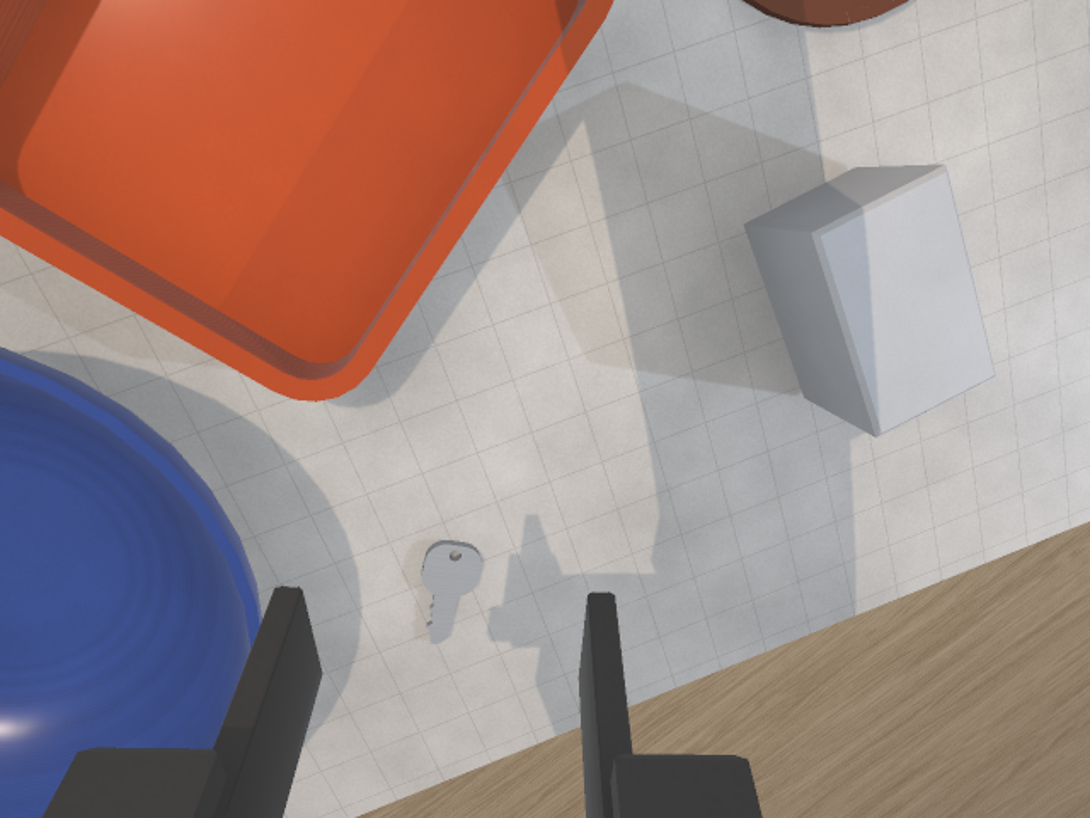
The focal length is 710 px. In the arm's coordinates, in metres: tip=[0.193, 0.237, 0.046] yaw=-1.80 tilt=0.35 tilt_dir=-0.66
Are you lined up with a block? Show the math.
Block: pixel (874, 293)
Spot straight below the gripper: (431, 389)
Error right in the image ≈ 0.116 m
Error up in the image ≈ 0.037 m
Image right, in the arm's axes = (cos(yaw), sin(yaw)) = (cos(-1.80), sin(-1.80)) = (-0.227, -0.974)
Image up, in the arm's axes = (-sin(yaw), cos(yaw)) = (0.974, -0.227)
Move = error right × image right + error up × image up = 0.116 × (-0.227, -0.974) + 0.037 × (0.974, -0.227) = (0.010, -0.121) m
New position = tip + move = (0.193, 0.237) + (0.010, -0.121) = (0.203, 0.116) m
Distance to move = √(0.010² + (-0.121)²) = 0.121 m
Lined up (within 0.02 m)? 0.121 ≥ 0.02, so no
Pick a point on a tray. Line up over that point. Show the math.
Tray: pixel (269, 159)
Spot straight below the gripper: (431, 389)
Error right in the image ≈ -0.043 m
Error up in the image ≈ 0.066 m
Image right, in the arm's axes = (cos(yaw), sin(yaw)) = (cos(-1.80), sin(-1.80)) = (-0.227, -0.974)
Image up, in the arm's axes = (-sin(yaw), cos(yaw)) = (0.974, -0.227)
Move = error right × image right + error up × image up = -0.043 × (-0.227, -0.974) + 0.066 × (0.974, -0.227) = (0.074, 0.027) m
New position = tip + move = (0.193, 0.237) + (0.074, 0.027) = (0.267, 0.264) m
Distance to move = √(0.074² + 0.027²) = 0.079 m
Already lined up (within 0.02 m)? 0.079 ≥ 0.02, so no
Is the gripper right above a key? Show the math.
Key: pixel (448, 581)
Spot straight below the gripper: (431, 389)
Error right in the image ≈ 0.004 m
Error up in the image ≈ -0.067 m
Image right, in the arm's axes = (cos(yaw), sin(yaw)) = (cos(-1.80), sin(-1.80)) = (-0.227, -0.974)
Image up, in the arm's axes = (-sin(yaw), cos(yaw)) = (0.974, -0.227)
Move = error right × image right + error up × image up = 0.004 × (-0.227, -0.974) + (-0.067) × (0.974, -0.227) = (-0.066, 0.011) m
New position = tip + move = (0.193, 0.237) + (-0.066, 0.011) = (0.127, 0.248) m
Distance to move = √((-0.066)² + 0.011²) = 0.067 m
Lined up (within 0.02 m)? 0.067 ≥ 0.02, so no
